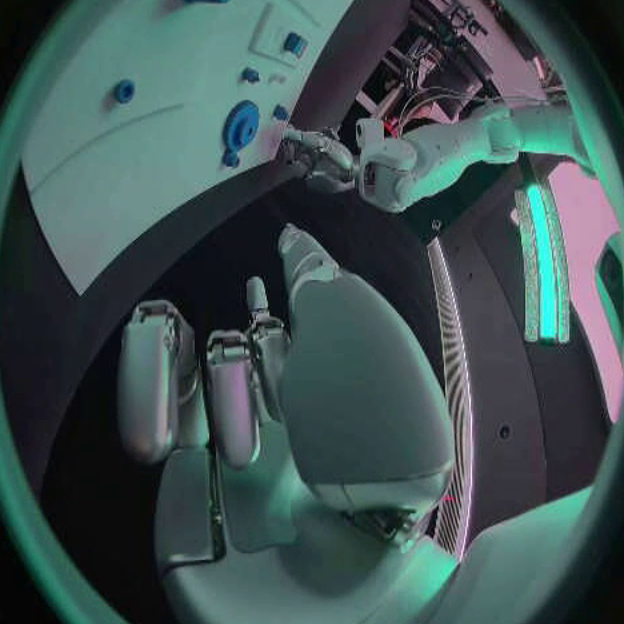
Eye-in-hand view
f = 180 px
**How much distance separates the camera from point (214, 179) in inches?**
8.8 inches

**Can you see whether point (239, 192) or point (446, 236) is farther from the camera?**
Point (446, 236)

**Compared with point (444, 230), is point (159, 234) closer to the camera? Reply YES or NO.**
YES

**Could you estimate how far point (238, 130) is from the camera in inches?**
7.0 inches

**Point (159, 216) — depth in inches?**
6.5 inches

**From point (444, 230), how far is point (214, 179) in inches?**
118.6 inches

